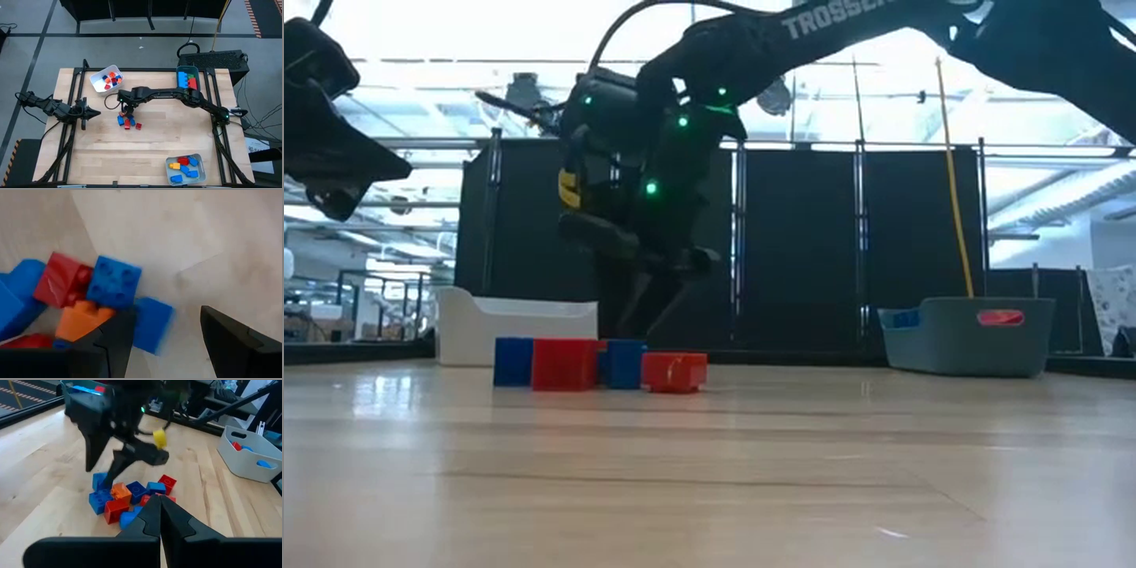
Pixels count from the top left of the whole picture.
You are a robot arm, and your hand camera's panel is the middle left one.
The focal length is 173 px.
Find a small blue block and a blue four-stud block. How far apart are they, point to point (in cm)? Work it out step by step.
Small blue block: pixel (151, 325), depth ≈ 11.0 cm
Blue four-stud block: pixel (114, 281), depth ≈ 12.0 cm
Offset in the image plane ≈ 3.8 cm
Depth offset = 12.0 − 11.0 = 1.0 cm
Distance = √(offset in the image plane² + depth offset²) = √(3.8² + 1.0²) = 3.9 cm
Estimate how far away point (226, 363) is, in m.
0.075
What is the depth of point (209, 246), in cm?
14.1
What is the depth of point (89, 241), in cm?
14.1
